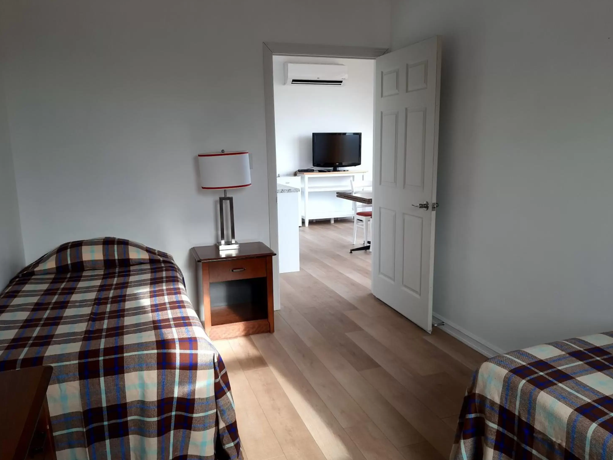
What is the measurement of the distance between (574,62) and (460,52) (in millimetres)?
843

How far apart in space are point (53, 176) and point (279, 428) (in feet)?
7.04

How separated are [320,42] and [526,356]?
8.74 feet

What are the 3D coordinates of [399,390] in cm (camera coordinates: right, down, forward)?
(49, 85, 245)

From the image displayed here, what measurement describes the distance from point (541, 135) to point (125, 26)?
8.49 feet

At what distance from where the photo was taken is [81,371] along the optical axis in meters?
1.65

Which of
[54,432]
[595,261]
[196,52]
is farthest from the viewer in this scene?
[196,52]

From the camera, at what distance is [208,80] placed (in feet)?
10.6

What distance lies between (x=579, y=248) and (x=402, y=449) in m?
1.24

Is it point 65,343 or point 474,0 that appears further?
point 474,0

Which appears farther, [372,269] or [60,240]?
[372,269]

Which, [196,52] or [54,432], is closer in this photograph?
[54,432]

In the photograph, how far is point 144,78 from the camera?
3.09 meters

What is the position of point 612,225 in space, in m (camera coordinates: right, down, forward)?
(1.33, -0.02, 2.03)

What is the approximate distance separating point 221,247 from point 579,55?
2331mm

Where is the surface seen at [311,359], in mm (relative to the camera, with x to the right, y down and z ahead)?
(32, 793, 2826)

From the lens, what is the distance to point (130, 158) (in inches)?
123

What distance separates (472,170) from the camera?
9.35ft

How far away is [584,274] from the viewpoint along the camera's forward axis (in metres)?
2.17

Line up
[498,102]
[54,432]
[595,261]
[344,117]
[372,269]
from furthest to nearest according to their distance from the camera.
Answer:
[344,117], [372,269], [498,102], [595,261], [54,432]

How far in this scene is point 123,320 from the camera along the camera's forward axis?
197 cm

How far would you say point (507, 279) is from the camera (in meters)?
2.64

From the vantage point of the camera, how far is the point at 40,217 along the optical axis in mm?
3004
